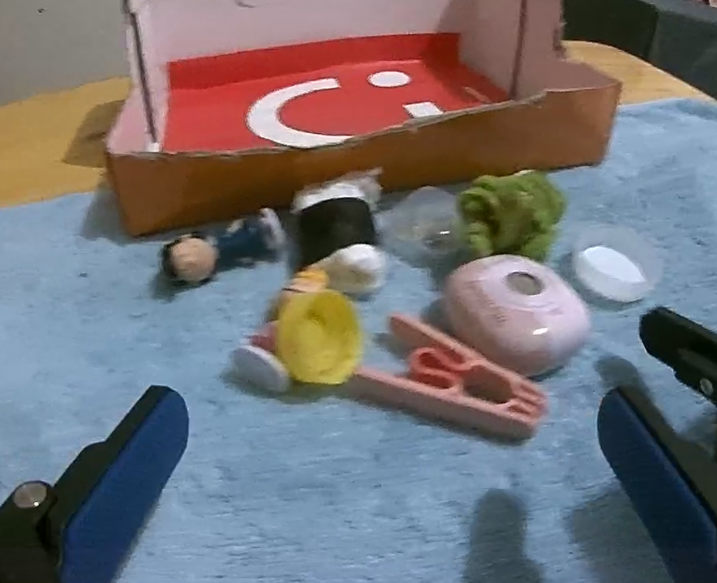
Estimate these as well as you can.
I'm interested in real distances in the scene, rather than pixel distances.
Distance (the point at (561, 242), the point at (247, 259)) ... 14.4 cm
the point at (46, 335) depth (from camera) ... 18.0 cm
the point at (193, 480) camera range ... 13.9 cm
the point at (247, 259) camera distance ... 21.3 cm
